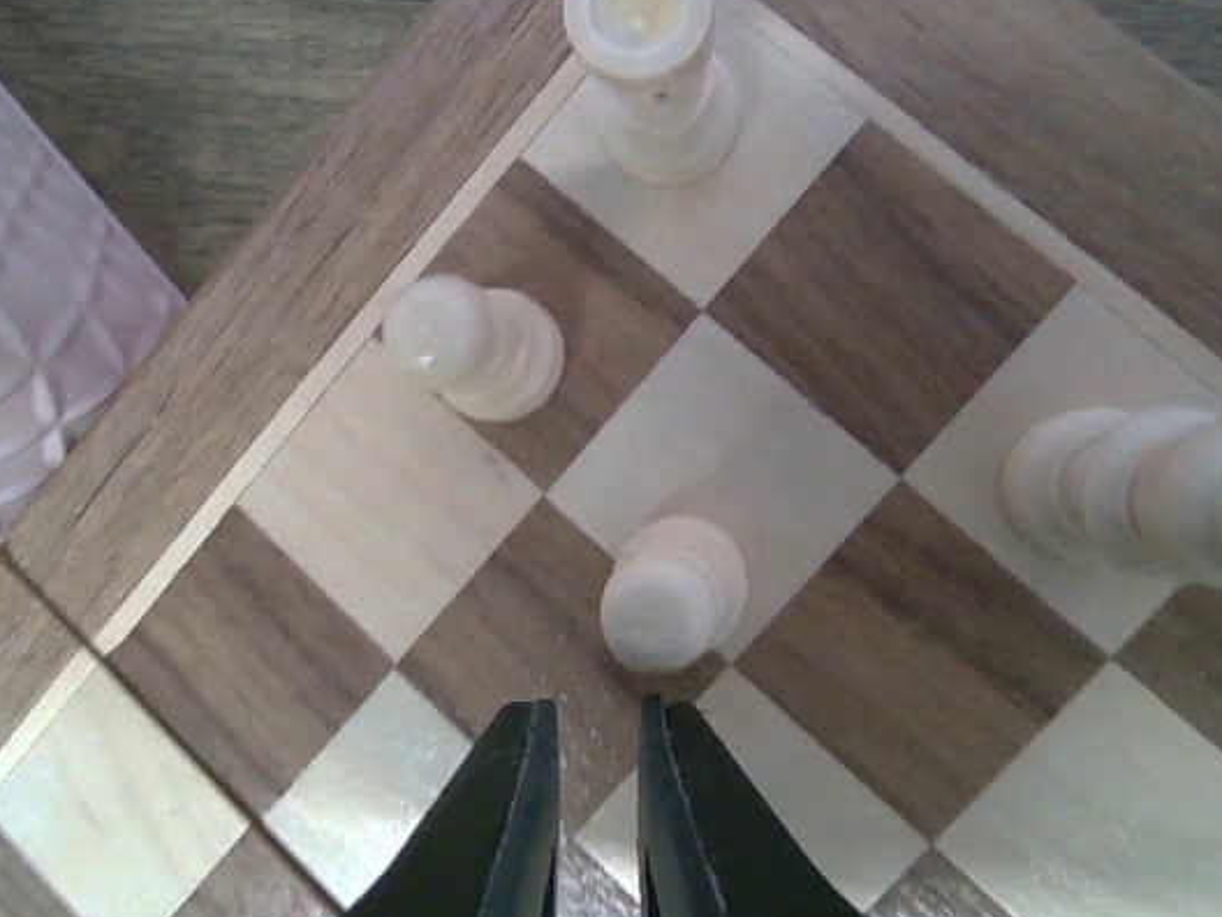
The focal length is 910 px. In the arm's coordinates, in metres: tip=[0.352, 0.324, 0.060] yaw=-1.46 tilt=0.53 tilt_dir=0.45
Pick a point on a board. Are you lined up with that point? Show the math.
Board: pixel (1014, 749)
Where the gripper would land: (620, 718)
Gap right in the image ~ 0.045 m
Gap up in the image ~ -0.001 m
Image right, in the arm's axes = (cos(yaw), sin(yaw)) = (cos(-1.46), sin(-1.46)) = (0.111, -0.994)
Image up, in the arm's axes = (-sin(yaw), cos(yaw)) = (0.994, 0.111)
Move = gap right * image right + gap up * image up = 0.045 * (0.111, -0.994) + (-0.001) * (0.994, 0.111) = (0.004, -0.045) m
Target = tip + move = (0.352, 0.324) + (0.004, -0.045) = (0.356, 0.279) m
Distance to move = sqrt(0.004**2 + (-0.045)**2) = 0.045 m
Lined up (within 0.02 m)? 0.045 >= 0.02, so no
